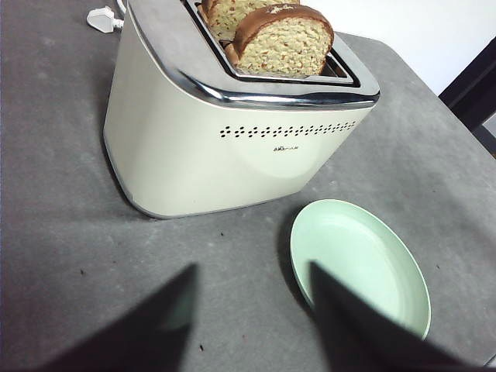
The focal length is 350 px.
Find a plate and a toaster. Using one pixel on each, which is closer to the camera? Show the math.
Plate: at (338, 235), depth ≈ 48.0 cm
Toaster: at (205, 137), depth ≈ 27.7 cm
Compare the depths: 27.7 < 48.0
Closer to the camera: toaster
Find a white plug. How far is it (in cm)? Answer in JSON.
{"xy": [101, 18], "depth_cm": 52.4}
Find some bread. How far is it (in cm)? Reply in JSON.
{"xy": [284, 39], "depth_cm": 29.8}
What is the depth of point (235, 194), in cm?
37.8
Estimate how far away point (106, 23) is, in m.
0.53
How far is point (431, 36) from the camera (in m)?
1.21
